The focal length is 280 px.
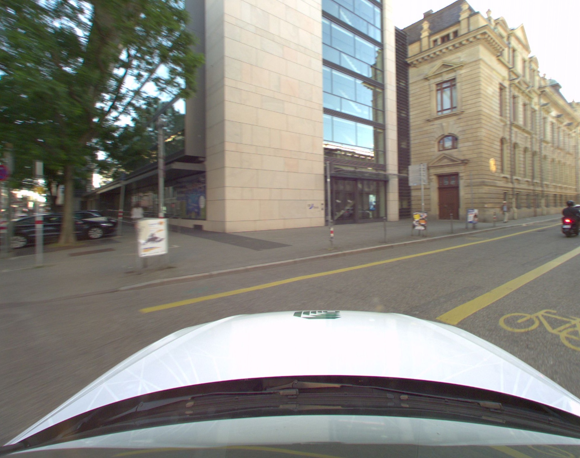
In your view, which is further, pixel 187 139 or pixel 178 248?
pixel 187 139

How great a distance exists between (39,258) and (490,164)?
27843 mm

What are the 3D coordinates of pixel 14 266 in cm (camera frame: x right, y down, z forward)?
(-786, 101, 891)

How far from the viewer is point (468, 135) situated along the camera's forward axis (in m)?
21.6

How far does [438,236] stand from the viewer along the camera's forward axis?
13187mm

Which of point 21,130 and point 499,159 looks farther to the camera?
point 499,159

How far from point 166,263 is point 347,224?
517 inches

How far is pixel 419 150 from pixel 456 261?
68.1ft

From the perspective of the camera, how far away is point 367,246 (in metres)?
10.3

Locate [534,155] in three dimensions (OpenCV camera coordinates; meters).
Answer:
(26.98, -7.90, 28.52)

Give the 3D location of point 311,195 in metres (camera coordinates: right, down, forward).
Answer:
(1.44, -2.14, 17.96)

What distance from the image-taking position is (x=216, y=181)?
15527mm

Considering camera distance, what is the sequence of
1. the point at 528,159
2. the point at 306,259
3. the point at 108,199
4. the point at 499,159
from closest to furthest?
the point at 306,259
the point at 499,159
the point at 528,159
the point at 108,199

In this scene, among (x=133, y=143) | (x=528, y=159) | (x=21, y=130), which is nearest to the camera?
(x=21, y=130)

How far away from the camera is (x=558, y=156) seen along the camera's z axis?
114ft

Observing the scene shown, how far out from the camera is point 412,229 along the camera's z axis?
1548 cm

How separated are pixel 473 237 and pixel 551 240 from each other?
2.99 meters

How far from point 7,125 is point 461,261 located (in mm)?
16217

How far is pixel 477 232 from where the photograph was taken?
1566 centimetres

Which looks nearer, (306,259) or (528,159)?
(306,259)

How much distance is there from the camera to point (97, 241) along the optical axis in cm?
1394

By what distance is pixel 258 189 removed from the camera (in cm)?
1581

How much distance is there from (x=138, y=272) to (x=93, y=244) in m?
7.02
